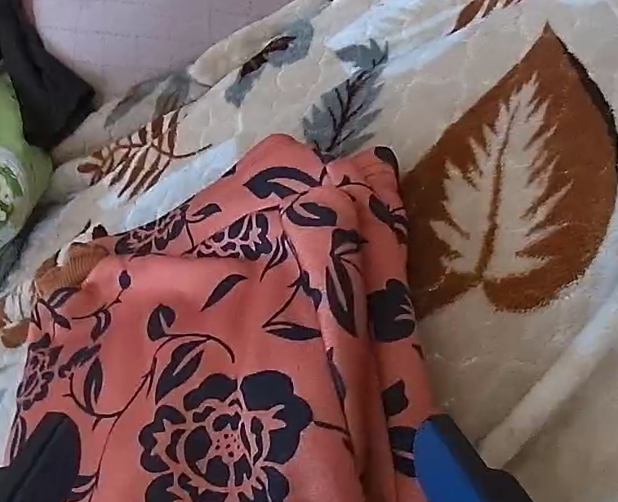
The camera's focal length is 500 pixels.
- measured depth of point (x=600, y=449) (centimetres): 13.9
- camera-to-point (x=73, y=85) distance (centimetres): 43.4
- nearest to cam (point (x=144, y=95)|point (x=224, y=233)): point (x=224, y=233)
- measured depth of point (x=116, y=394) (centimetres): 21.1
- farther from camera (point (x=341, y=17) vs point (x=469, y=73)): point (x=341, y=17)
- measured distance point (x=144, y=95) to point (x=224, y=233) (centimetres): 26.7
